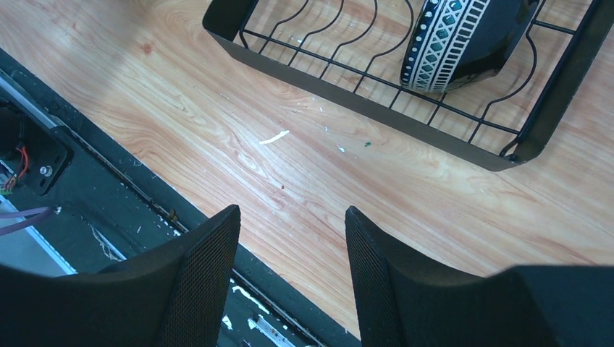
### How far away does the spot at 129,208 sit from the point where this was shot? I need it in millimetres.
About 362 mm.

### The spot at 548,113 is it farther from camera than the spot at 326,77?
Nope.

### How far back from the lens is the spot at 210,272? I need it in millimetres.
About 101 mm.

### Can you tell how far the spot at 278,244 is from the camera? I need it in millimetres.
About 311 mm.

### Please report the distance between the lens and the spot at 300,146. I need it in millimetres.
About 317 mm.

### Based on this photo, what's the distance between the spot at 210,272 and the spot at 300,146? I need it in millimetres.
About 225 mm.

### Find the distance between the spot at 323,196 and the camera. I need it in millimetres.
About 305 mm.

